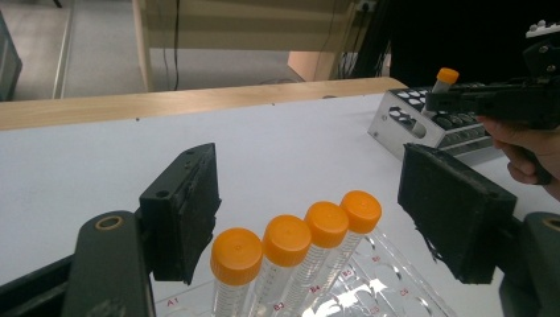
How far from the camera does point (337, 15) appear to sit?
1.65 meters

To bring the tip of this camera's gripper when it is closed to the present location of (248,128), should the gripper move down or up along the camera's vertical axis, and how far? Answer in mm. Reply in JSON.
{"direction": "up", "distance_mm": 43}

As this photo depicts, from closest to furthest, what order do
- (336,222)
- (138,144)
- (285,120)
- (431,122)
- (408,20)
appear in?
(336,222)
(138,144)
(431,122)
(285,120)
(408,20)

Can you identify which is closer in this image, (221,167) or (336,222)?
(336,222)

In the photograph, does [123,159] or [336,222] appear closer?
[336,222]

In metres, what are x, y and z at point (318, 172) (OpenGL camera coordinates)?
(0.048, -0.017, -0.353)

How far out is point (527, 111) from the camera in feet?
0.89

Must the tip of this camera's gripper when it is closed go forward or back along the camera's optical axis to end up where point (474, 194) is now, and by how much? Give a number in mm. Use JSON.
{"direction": "back", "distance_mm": 39}

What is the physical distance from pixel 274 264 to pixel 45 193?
248 millimetres

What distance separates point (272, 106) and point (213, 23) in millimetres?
1193

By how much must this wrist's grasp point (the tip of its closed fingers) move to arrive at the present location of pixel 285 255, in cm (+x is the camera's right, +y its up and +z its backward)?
(-0.7, -3.9, -0.9)

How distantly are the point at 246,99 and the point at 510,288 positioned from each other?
1.523ft

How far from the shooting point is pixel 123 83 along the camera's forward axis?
1734 mm

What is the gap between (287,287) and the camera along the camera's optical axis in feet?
0.51

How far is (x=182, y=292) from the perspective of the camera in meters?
0.21

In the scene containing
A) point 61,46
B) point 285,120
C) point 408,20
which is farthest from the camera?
point 61,46

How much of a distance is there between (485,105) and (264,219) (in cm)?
25.5

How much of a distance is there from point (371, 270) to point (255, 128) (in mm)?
232

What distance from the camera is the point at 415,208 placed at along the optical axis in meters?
0.10

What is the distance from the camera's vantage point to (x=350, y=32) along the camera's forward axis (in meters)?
1.74

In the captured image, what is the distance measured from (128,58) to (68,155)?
204.2cm

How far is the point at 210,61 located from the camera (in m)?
2.19

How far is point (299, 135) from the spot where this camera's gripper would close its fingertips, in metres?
0.30

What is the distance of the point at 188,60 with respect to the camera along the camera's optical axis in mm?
2140

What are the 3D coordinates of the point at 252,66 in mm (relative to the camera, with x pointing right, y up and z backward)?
(-210, 726, -2263)

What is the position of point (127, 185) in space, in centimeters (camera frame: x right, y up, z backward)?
(-15.1, -2.7, -28.3)

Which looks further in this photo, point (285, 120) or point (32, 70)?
point (32, 70)
